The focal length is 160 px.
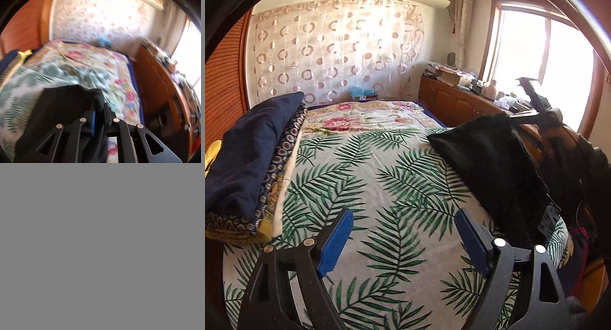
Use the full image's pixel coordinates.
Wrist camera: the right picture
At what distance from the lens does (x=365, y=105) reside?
4.048 feet

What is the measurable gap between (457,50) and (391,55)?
90.3 centimetres

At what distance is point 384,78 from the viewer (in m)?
1.77

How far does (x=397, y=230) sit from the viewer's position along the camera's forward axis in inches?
7.62

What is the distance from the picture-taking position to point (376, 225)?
194 mm

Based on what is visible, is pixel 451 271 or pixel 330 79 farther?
pixel 330 79

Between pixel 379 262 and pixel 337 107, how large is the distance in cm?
128.0

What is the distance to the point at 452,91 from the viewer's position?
5.132 ft

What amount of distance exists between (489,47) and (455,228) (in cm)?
213.6

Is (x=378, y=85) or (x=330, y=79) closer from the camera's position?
(x=330, y=79)

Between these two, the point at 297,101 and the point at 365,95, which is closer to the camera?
the point at 297,101

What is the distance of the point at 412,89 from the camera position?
6.585ft

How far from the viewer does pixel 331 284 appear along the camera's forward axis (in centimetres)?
12.2

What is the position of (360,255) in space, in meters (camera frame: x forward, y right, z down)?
(0.158, -0.050, 0.097)

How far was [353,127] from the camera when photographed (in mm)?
925

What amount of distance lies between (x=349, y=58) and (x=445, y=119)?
1.39 m

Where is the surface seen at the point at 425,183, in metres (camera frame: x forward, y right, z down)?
(0.269, 0.036, 0.022)

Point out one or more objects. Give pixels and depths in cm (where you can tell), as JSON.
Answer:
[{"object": "leaf cover", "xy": [367, 183], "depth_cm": 24.7}, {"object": "bright window", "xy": [547, 71]}]
